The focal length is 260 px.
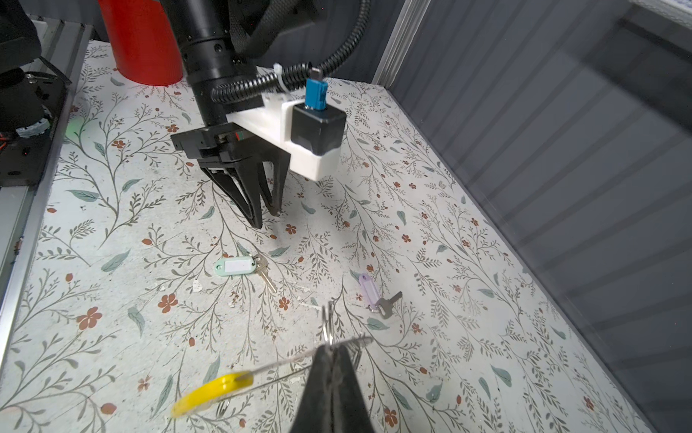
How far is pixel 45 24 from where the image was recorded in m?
0.443

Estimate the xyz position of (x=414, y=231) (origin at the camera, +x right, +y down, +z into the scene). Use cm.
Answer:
(12.2, 2.5, 46.7)

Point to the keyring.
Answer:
[328,327]

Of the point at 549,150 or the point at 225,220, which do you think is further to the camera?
the point at 549,150

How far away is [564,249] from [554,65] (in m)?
0.318

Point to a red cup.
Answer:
[140,35]

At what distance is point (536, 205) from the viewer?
1.749 feet

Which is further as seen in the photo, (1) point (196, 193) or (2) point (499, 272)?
(2) point (499, 272)

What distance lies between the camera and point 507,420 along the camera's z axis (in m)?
0.326

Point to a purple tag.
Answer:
[368,289]

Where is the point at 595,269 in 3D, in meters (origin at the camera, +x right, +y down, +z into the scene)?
(0.432, 0.086, 0.468)

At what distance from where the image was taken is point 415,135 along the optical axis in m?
0.687

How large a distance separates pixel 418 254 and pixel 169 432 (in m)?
0.370

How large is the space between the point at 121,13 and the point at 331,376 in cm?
55.9

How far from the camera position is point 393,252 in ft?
1.375

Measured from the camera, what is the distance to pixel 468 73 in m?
0.622

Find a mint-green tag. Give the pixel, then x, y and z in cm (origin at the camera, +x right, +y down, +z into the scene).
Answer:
(235, 266), at (-13.7, 5.7, 30.7)

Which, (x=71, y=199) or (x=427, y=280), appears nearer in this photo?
(x=71, y=199)

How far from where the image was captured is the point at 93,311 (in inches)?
9.28

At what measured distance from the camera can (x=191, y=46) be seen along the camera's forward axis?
0.192 metres

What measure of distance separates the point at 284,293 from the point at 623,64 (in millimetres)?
599
